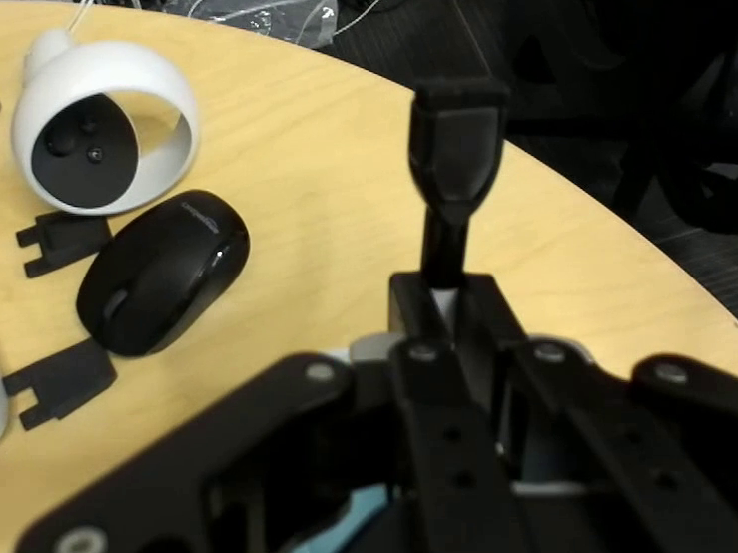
<question>Could you tell me the width of the black mouse near [166, 266]?
A: 0.058 metres
B: 0.035 metres
C: 0.094 metres</question>
<answer>A</answer>
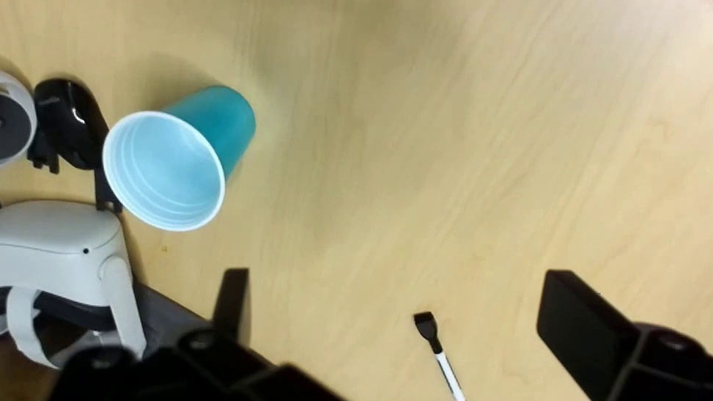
<question>Could you tell me the width of the cup near [175, 146]?
A: 0.115 metres
B: 0.074 metres
C: 0.179 metres</question>
<answer>A</answer>
